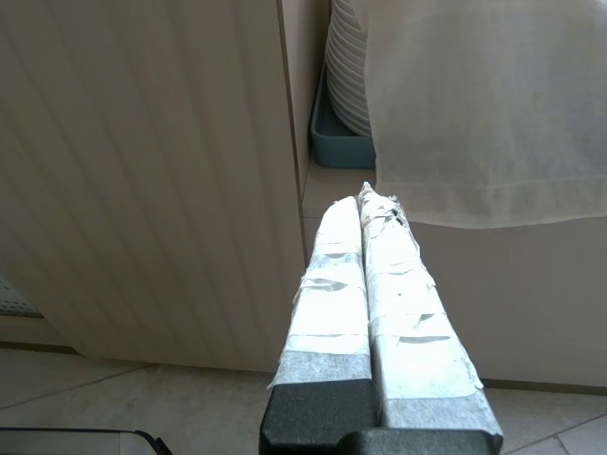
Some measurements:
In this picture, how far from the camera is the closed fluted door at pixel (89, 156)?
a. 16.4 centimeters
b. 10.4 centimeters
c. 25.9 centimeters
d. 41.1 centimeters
d. 41.1 centimeters
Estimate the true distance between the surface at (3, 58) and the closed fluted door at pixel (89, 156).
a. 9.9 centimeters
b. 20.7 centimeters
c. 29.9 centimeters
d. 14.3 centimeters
a. 9.9 centimeters
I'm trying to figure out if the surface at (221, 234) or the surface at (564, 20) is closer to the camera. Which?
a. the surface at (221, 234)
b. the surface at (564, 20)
b. the surface at (564, 20)
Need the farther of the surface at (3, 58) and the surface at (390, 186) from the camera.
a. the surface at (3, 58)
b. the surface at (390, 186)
b. the surface at (390, 186)
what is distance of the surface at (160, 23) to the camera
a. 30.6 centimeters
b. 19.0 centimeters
a. 30.6 centimeters
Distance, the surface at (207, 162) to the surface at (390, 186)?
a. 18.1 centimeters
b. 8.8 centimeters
a. 18.1 centimeters
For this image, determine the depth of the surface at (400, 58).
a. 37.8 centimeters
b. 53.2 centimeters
a. 37.8 centimeters
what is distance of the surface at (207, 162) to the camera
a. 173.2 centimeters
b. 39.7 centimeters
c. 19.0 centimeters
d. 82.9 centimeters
b. 39.7 centimeters
